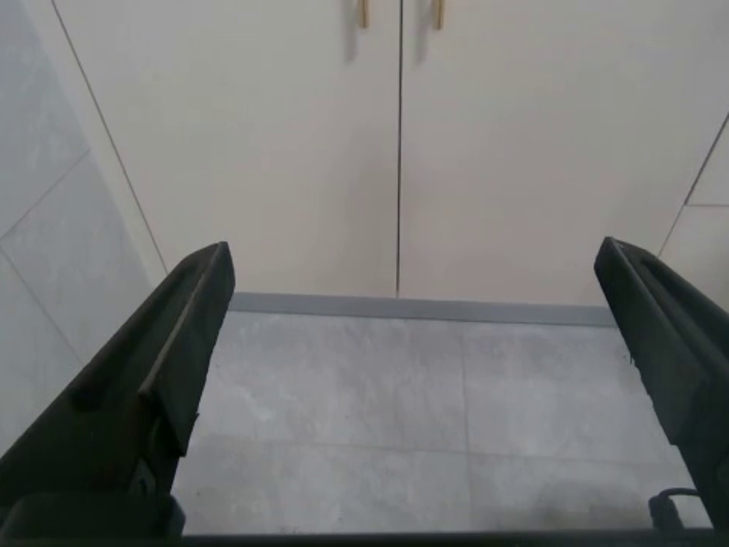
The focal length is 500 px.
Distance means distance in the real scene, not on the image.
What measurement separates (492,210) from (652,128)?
0.233 metres

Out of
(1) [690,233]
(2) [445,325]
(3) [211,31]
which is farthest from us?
(2) [445,325]

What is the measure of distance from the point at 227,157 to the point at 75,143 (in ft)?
0.652

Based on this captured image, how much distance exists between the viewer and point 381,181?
0.714 metres

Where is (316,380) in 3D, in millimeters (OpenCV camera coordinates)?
(-85, 191, 884)

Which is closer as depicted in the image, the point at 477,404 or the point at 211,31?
the point at 211,31

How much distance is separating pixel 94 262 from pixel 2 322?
0.589 ft

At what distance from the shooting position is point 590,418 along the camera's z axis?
2.664 feet

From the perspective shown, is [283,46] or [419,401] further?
[419,401]

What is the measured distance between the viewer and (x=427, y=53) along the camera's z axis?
58.4 centimetres

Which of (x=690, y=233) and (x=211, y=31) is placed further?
(x=690, y=233)

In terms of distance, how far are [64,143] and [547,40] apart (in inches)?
24.29

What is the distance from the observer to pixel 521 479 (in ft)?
2.461

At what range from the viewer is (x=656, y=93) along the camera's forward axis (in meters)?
0.593

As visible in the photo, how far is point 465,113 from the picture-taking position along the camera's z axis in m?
0.632

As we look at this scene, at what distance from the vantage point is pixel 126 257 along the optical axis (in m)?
0.804

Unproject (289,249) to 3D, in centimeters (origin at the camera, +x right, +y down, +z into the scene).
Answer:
(-12.4, -3.9, 82.2)

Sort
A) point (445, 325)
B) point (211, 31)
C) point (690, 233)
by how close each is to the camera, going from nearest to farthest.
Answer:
point (211, 31) < point (690, 233) < point (445, 325)

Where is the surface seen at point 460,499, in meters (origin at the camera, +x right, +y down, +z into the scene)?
(0.146, 0.341, 0.732)

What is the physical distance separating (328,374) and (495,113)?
1.722 ft

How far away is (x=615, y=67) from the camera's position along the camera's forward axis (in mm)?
576

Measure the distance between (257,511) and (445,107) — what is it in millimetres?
633

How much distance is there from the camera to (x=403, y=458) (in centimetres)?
78.2
